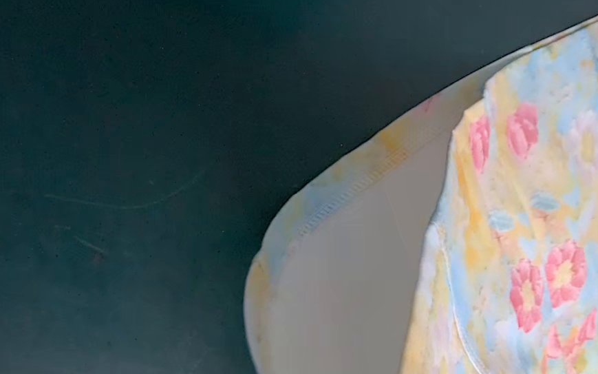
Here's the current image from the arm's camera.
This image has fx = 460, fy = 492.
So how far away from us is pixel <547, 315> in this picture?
About 282 mm

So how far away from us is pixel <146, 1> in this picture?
About 209 mm

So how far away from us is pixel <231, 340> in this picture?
About 218 mm

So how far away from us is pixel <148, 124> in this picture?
About 208 mm

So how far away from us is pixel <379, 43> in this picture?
About 250 mm

